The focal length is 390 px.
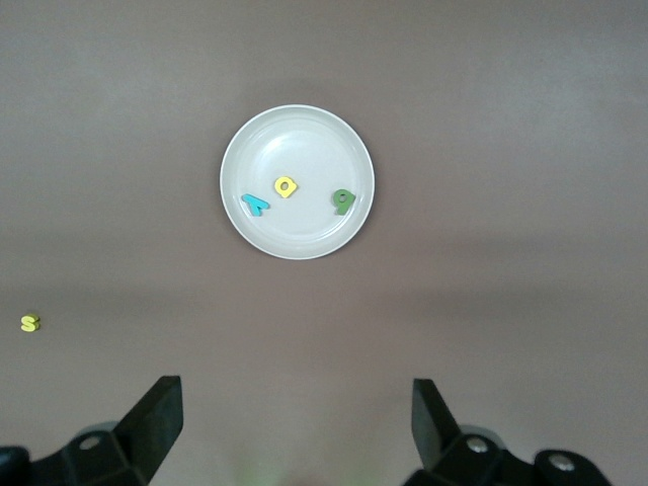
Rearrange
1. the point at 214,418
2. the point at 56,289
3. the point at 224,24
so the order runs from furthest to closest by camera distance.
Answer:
the point at 214,418 → the point at 56,289 → the point at 224,24

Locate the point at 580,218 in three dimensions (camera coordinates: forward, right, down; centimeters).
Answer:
(53.7, 35.1, -3.6)

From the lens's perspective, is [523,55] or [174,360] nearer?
[523,55]

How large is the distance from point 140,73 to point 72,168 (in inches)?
6.24

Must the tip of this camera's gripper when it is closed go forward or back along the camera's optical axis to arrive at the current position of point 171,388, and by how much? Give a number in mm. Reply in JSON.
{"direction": "back", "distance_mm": 25}

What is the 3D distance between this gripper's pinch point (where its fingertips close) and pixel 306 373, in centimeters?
44.8

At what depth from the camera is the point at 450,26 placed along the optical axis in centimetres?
48.3

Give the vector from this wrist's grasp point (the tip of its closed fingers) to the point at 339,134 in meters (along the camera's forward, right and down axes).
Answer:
(0.335, 0.027, -0.200)

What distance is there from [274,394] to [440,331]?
26.9 centimetres

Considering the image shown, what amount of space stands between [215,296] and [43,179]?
279 millimetres

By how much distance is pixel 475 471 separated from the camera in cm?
9.5

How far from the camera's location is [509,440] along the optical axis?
0.61 m

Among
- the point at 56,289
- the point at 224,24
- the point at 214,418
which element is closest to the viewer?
the point at 224,24

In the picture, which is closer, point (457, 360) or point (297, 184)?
point (297, 184)

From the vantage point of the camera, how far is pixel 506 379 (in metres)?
0.59

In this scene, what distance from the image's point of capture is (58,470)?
0.10m

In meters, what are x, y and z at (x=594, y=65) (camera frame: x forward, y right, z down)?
(0.493, 0.341, -0.228)

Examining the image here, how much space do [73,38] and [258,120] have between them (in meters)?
0.25

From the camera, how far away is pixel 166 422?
135 mm

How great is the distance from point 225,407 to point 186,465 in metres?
0.13

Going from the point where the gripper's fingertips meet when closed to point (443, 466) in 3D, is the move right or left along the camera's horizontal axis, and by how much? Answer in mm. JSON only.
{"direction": "right", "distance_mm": 40}

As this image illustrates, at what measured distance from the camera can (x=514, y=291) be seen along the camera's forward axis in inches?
22.07

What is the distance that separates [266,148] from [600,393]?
2.026 ft

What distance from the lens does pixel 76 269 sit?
1.820ft

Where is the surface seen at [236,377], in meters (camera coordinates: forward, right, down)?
(0.593, -0.137, 0.201)

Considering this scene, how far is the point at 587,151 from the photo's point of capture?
517 millimetres

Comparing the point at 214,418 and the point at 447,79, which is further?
the point at 214,418
